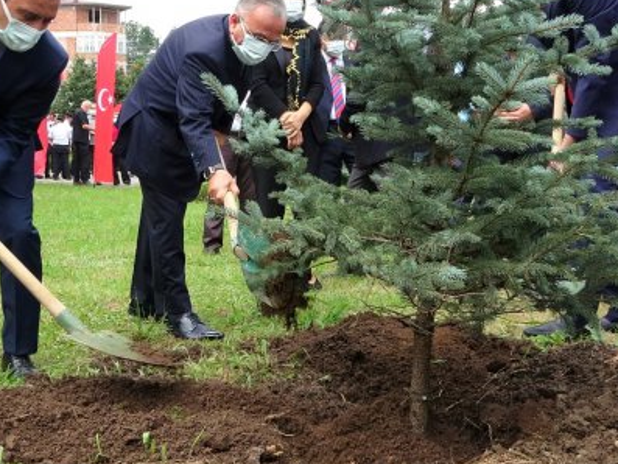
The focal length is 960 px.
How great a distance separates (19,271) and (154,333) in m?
1.51

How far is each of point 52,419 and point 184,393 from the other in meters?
0.64

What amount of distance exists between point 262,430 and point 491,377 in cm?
107

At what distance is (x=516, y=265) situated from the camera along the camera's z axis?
301 centimetres

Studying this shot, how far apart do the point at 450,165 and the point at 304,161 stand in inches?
19.9

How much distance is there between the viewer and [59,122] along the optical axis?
97.6 ft

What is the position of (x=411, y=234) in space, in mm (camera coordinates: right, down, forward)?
(330, 7, 3072)

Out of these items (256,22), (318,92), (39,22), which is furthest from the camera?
(318,92)

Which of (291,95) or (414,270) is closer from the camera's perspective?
(414,270)

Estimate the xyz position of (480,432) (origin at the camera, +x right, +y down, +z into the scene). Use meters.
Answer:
(0.62, 0.72, 3.49)

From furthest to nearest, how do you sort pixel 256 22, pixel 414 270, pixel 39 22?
1. pixel 256 22
2. pixel 39 22
3. pixel 414 270

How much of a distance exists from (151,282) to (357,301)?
123 cm

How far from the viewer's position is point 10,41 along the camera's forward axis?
12.7 ft

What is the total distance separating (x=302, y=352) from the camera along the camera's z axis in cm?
439

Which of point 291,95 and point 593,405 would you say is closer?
point 593,405

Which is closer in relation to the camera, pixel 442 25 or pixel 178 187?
pixel 442 25

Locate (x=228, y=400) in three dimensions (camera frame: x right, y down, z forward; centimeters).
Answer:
(-31, 65, 372)

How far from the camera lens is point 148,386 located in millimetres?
3884

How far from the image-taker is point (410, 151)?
3.34 meters

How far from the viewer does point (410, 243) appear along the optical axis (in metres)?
3.10

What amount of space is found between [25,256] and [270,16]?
1600 millimetres

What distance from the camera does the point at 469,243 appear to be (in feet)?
10.2

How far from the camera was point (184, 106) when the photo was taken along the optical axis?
4836 mm
